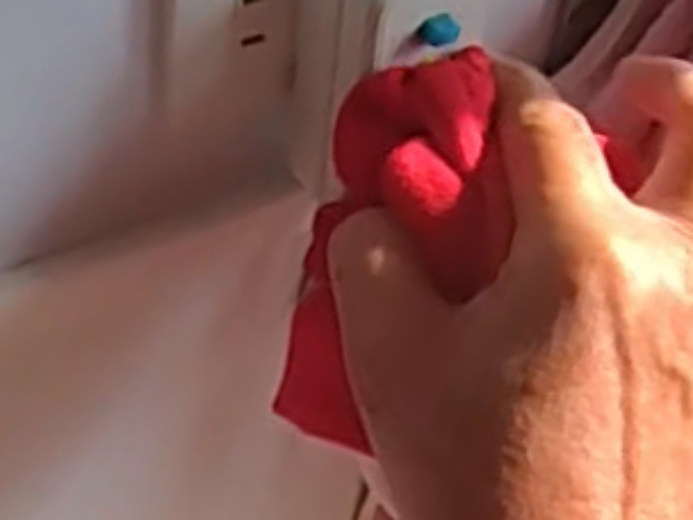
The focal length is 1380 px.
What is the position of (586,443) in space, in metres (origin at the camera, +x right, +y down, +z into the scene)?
(0.050, 0.038, 0.294)

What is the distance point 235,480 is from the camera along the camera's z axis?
0.48 m

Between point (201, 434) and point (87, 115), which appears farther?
point (201, 434)

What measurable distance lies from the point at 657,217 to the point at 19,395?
18.3cm

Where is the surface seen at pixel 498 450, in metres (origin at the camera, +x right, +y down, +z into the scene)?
(0.032, 0.040, 0.293)

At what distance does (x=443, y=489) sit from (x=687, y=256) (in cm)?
7.4

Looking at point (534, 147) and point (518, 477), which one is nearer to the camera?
point (518, 477)

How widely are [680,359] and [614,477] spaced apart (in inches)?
1.20

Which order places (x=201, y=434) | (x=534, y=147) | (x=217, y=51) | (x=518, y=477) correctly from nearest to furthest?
(x=518, y=477) → (x=534, y=147) → (x=217, y=51) → (x=201, y=434)

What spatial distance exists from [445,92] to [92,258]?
0.355ft

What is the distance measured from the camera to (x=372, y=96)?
13.43 inches

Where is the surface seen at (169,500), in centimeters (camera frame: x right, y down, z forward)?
(-5.9, 8.0, 45.7)

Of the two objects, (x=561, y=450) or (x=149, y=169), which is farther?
(x=149, y=169)

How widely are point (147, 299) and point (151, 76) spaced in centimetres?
7.4

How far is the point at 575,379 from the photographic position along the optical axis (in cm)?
29.3

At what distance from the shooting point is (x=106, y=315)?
389 mm

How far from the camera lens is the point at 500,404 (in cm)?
29.5

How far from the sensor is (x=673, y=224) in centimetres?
31.4

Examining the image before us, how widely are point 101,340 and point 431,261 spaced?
0.396ft

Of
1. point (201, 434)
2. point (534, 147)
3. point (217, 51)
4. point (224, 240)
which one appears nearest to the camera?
point (534, 147)

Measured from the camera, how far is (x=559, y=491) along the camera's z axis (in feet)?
0.95

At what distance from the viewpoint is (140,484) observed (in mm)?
441

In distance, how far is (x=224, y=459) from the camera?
46.1 cm
